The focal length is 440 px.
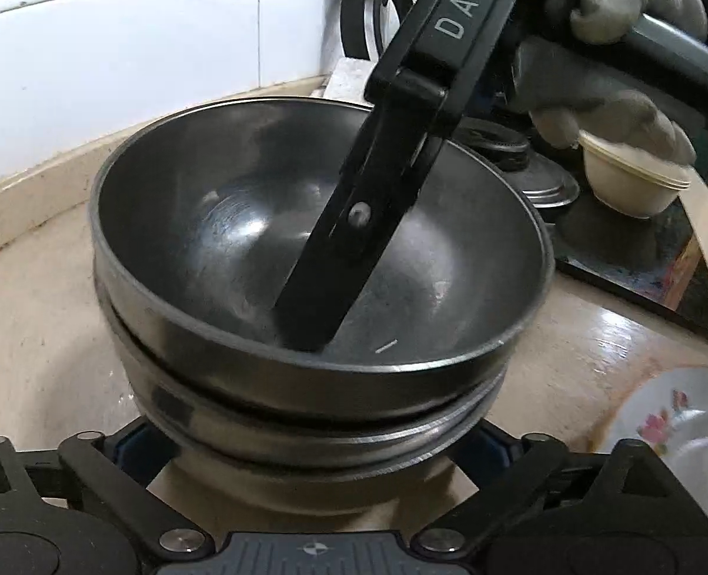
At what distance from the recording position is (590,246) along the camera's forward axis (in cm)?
27.4

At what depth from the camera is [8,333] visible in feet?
0.56

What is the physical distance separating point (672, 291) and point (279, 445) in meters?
0.29

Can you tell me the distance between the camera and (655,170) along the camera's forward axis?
0.30m

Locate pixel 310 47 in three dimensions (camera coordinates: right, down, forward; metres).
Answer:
(-0.048, -0.302, 0.490)

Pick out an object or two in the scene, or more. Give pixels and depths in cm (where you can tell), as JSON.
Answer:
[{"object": "cream plastic bowl", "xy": [627, 176], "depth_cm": 30.4}, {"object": "dark lid", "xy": [539, 181], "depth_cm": 34.1}, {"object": "floral white plate", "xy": [704, 428]}]

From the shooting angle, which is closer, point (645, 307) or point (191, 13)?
point (645, 307)

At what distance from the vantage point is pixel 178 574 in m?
0.05

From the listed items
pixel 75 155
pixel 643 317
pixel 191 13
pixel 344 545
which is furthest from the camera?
pixel 191 13

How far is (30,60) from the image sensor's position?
21.4cm

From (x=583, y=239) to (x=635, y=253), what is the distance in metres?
0.05

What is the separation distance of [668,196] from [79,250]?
1.514ft

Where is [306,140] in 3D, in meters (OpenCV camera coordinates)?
(-0.016, -0.052, 0.148)

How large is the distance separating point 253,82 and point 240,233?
1.185ft

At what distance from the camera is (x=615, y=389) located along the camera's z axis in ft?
0.57

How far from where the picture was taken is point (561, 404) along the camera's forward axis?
0.548 feet

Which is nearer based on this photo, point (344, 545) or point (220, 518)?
point (344, 545)

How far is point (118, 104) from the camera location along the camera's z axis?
300 millimetres
